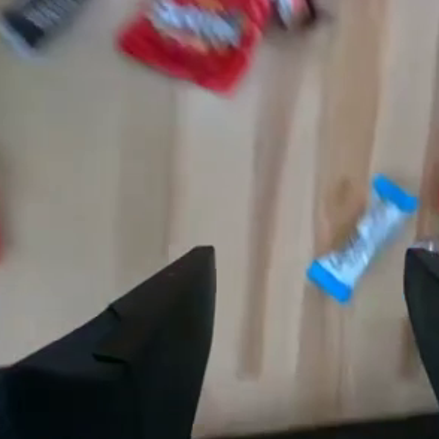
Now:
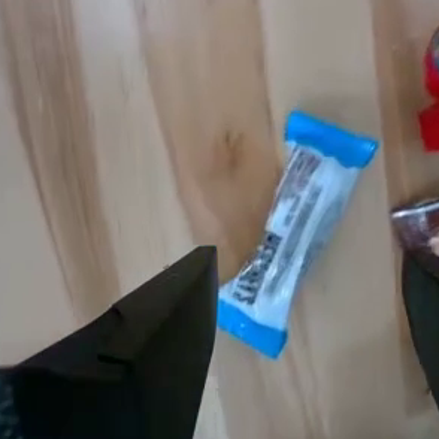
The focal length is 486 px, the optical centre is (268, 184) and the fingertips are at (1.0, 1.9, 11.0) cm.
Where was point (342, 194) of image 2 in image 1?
[397, 224]
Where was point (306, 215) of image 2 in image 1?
[376, 229]
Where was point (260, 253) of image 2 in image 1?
[349, 242]
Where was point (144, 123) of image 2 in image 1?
[308, 165]
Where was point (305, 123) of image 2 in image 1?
[383, 182]
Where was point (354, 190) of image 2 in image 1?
[403, 223]
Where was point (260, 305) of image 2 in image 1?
[343, 270]
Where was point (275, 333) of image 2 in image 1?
[346, 289]
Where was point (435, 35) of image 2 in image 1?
out of view
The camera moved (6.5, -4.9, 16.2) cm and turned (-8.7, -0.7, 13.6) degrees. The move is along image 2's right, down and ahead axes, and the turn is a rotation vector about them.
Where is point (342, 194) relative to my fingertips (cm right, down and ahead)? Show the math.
Match in image 1: (397, 224)
Lens distortion: small
With the camera's turn undone = (397, 224) rotated by (8.7, 0.7, -13.6) degrees = (401, 118)
Parallax in y = 118 − 194 = -76 px
Pixels from centre = 118 − 184 = -66 px
Depth = (focal length × move down − pixels from centre × move ahead) ÷ parallax = (486 × (-4.9) − (-66) × 16.2) ÷ (-76) = (-2381.4 − (-1069.2)) ÷ (-76) = -1312.2 ÷ (-76) = 17.3 cm
Right of the camera = (x − centre x) × depth ÷ focal length = (342 − 268) × 17.3 ÷ 486 = 2.6 cm
Down from the camera = (y − centre y) × depth ÷ focal length = (194 − 184) × 17.3 ÷ 486 = 0.4 cm
From the fingertips = (right, down, depth) − fingertips = (2.6, 0.4, 17.3) − (1.0, 1.9, 11.0) = (1.6, -1.5, 6.3) cm
Would the fingertips close on that exact spot? no
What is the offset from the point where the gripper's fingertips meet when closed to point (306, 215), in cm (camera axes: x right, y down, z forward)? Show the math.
Match in image 1: (376, 229)
Lens distortion: small
With the camera's turn undone = (376, 229) rotated by (8.7, 0.7, -13.6) degrees = (381, 128)
Parallax in y = 128 − 215 = -87 px
Pixels from centre = 128 − 184 = -56 px
Depth = (focal length × move down − pixels from centre × move ahead) ÷ parallax = (486 × (-4.9) − (-56) × 16.2) ÷ (-87) = (-2381.4 − (-907.2)) ÷ (-87) = -1474.2 ÷ (-87) = 16.9 cm
Right of the camera = (x − centre x) × depth ÷ focal length = (306 − 268) × 16.9 ÷ 486 = 1.3 cm
Down from the camera = (y − centre y) × depth ÷ focal length = (215 − 184) × 16.9 ÷ 486 = 1.1 cm
From the fingertips = (right, down, depth) − fingertips = (1.3, 1.1, 16.9) − (1.0, 1.9, 11.0) = (0.3, -0.8, 5.9) cm
Would the fingertips close on that exact spot? no
